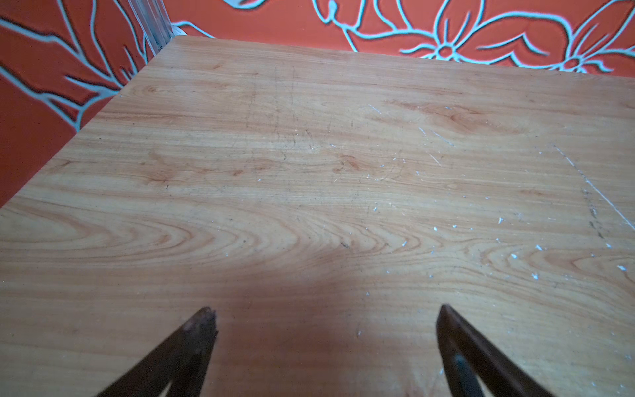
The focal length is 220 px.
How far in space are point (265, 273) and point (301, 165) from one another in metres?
0.105

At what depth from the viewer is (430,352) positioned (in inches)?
5.60

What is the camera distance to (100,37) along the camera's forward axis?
307 millimetres

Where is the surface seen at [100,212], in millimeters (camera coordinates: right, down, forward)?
(-185, 17, 185)

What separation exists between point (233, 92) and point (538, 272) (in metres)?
0.363

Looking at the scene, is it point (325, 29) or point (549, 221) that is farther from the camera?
point (325, 29)

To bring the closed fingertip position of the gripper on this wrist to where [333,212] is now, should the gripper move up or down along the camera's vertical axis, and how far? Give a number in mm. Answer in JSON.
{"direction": "up", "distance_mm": 33}

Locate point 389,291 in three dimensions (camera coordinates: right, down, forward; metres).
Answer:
(0.048, 0.068, 0.163)

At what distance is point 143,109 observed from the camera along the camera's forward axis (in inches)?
10.39

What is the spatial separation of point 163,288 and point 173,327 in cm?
2.6

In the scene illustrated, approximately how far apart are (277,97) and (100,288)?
24.6cm

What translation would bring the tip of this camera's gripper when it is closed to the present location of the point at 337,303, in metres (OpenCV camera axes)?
(0.011, 0.023, 0.061)

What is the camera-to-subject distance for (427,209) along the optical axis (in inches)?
8.08

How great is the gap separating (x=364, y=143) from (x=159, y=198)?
207 millimetres

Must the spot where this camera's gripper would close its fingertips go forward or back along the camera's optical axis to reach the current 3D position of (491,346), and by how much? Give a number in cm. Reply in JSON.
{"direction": "back", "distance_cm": 2.2}

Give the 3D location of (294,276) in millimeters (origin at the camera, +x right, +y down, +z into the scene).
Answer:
(-21, 59, 164)

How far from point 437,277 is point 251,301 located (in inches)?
5.45

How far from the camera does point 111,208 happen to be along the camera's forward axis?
188mm

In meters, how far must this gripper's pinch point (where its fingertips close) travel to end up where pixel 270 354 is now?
0.069

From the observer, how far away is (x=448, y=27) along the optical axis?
14.87 inches

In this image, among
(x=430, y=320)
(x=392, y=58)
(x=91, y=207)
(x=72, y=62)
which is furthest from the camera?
(x=392, y=58)

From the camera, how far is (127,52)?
349 millimetres

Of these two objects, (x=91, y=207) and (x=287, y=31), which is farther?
(x=287, y=31)

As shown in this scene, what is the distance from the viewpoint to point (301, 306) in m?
0.153

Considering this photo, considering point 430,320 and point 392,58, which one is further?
point 392,58

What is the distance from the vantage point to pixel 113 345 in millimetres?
135

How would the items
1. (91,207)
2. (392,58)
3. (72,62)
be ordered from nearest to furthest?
(91,207)
(72,62)
(392,58)
